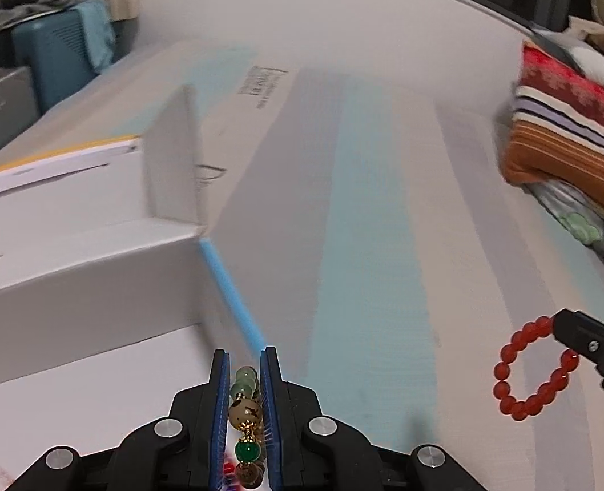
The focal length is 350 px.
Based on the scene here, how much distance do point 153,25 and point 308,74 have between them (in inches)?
23.59

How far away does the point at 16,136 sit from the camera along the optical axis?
64.0cm

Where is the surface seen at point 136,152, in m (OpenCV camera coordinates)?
(-0.216, -0.129, 0.421)

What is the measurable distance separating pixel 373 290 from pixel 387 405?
0.151 m

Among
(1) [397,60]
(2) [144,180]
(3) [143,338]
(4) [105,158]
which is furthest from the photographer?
(1) [397,60]

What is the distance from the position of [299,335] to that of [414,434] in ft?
0.512

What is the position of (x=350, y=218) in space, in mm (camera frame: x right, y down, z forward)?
(74, -41, 531)

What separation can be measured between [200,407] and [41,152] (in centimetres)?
69.5

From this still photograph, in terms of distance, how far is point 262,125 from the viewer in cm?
73.7

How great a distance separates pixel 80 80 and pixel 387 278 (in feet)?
3.329

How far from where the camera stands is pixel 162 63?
896mm

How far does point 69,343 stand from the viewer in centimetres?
24.9

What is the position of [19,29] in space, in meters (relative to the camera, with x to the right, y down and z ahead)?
(-0.695, -0.608, 0.563)

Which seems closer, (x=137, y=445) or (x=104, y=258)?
(x=137, y=445)

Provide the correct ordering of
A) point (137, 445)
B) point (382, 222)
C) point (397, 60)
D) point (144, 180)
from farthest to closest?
1. point (397, 60)
2. point (382, 222)
3. point (144, 180)
4. point (137, 445)

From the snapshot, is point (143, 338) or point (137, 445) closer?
point (137, 445)

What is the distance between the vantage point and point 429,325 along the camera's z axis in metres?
0.399

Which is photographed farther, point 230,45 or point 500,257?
point 230,45

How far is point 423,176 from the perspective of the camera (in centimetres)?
71.1

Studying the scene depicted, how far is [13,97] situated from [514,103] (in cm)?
132.8

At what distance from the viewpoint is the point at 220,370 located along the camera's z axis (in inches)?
4.04

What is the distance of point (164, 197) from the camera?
0.367m

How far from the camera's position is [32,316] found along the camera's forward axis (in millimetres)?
207
